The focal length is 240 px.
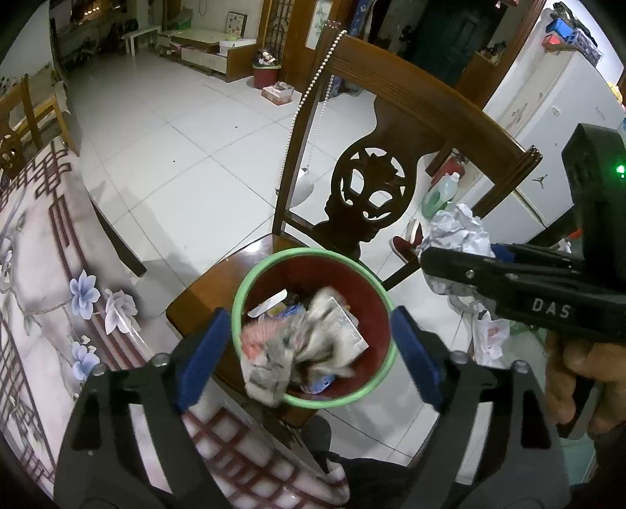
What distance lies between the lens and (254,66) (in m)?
1.636

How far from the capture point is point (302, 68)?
169.4cm

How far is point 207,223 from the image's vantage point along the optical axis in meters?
1.098

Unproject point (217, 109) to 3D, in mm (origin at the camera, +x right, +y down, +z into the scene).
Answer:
(-736, -1075, 1579)

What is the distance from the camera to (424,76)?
274 mm

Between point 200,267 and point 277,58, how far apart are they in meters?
1.945

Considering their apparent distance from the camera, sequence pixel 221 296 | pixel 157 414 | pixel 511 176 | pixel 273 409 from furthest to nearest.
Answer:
pixel 221 296, pixel 273 409, pixel 511 176, pixel 157 414

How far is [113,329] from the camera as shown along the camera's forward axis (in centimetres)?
18.8

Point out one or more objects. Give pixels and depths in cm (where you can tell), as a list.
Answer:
- crumpled brownish paper wad (289, 352)
- flowered cloth (35, 274)
- plastic bag (488, 333): 105.0 cm
- bead string (312, 83)
- wooden chair seat (204, 289): 54.7 cm
- white fridge (548, 109)

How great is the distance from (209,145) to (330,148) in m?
0.810

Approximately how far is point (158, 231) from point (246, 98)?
138.6cm

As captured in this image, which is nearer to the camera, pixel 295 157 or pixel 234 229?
pixel 295 157

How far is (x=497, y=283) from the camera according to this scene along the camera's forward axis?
9.1 cm

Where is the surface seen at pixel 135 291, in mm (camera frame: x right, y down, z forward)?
(-222, 57, 242)

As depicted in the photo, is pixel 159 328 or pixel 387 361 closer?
pixel 159 328

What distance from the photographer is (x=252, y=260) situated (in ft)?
2.031

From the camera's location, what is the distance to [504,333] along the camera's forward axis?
1.061 meters

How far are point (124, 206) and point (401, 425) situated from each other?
177.8 cm
